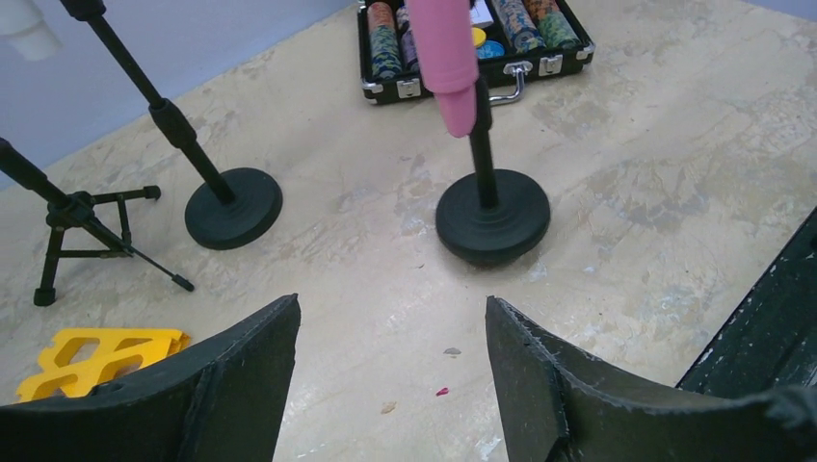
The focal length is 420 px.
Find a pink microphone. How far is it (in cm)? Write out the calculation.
Pixel: (446, 66)
Endpoints: (420, 70), (477, 62)
Size in the image = sqrt((477 - 420)^2 + (70 - 62)^2) = 58 px
Actual size: about 3.3 cm
Depth = focal length * actual size / size in the image = 420 * 3.3 / 58 = 23.9 cm
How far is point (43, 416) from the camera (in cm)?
4.4
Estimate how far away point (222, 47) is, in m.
0.650
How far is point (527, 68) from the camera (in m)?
0.515
